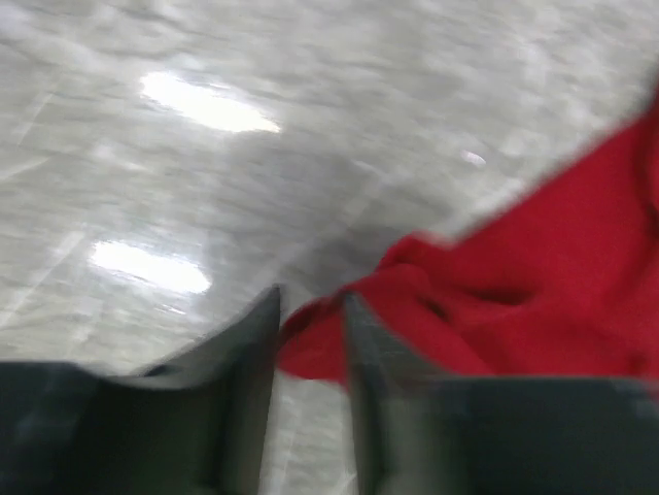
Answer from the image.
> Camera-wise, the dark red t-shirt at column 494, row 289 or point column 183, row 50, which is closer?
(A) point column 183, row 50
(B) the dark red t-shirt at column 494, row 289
A
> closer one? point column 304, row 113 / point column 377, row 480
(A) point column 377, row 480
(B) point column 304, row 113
A
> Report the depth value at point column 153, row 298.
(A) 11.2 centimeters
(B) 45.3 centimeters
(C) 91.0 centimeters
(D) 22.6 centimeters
D
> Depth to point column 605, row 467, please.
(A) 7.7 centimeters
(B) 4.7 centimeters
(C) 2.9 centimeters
C
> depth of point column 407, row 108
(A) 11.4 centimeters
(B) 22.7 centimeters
B
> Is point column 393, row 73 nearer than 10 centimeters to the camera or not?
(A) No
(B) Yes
A
